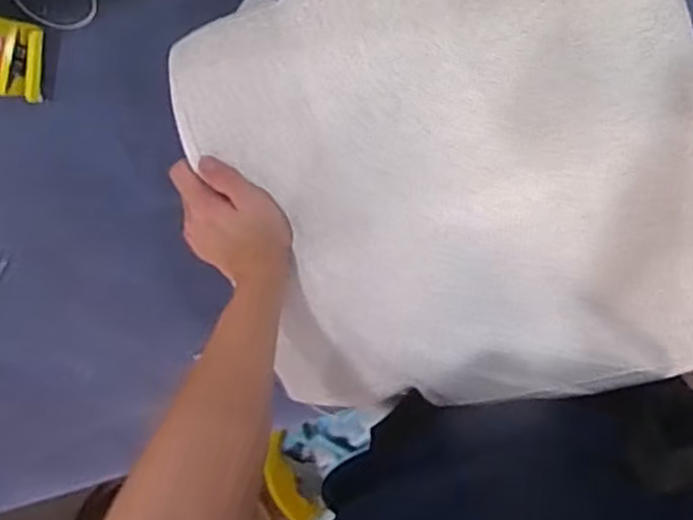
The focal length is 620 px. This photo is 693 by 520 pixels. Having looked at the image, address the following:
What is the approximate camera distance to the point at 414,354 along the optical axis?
2.033 feet

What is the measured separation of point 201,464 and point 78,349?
0.460 metres

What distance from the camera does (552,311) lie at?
0.575 meters

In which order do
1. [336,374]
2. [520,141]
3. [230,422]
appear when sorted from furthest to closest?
[336,374]
[520,141]
[230,422]

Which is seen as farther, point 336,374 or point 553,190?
point 336,374

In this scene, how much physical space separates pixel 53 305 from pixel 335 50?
1.571ft

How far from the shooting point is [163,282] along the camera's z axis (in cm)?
84.2

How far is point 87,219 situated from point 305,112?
0.346m

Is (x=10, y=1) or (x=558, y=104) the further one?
(x=10, y=1)

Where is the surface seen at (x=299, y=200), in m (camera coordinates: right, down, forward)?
(-0.040, -0.059, 0.606)

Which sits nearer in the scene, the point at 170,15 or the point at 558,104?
the point at 558,104

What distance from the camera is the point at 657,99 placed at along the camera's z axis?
1.640 ft

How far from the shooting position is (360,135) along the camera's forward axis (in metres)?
0.564

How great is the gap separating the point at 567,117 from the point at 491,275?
0.164 m

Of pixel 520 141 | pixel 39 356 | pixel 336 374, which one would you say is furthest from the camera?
pixel 39 356

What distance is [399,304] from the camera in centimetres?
60.5

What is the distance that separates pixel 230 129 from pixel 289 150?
0.189 feet

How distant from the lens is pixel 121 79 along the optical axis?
0.708m

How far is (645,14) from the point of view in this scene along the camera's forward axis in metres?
0.482

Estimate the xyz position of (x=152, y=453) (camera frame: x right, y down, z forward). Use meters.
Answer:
(-0.118, 0.120, 0.467)

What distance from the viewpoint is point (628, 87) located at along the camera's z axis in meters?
0.500

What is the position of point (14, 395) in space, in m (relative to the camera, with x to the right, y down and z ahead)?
(-0.370, 0.144, 0.858)

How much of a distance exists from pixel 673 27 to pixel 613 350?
308 millimetres
